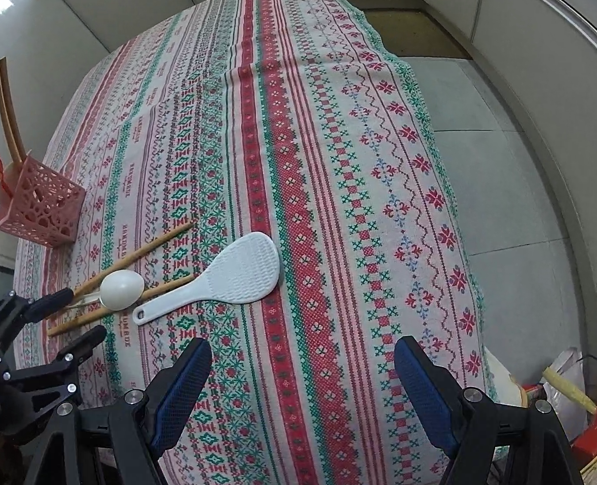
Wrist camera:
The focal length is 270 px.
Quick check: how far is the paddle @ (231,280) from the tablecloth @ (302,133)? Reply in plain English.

The distance of the paddle @ (231,280) from the tablecloth @ (302,133) is about 12.7 cm.

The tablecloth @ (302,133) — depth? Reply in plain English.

The depth of the tablecloth @ (302,133) is 20.9 cm.

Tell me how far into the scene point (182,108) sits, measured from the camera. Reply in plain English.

In camera coordinates, point (182,108) has a depth of 25.4 cm.

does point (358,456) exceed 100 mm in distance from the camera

yes

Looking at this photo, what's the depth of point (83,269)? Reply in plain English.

Point (83,269) is at a depth of 22.4 cm.

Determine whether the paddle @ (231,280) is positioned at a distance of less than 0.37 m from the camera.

yes

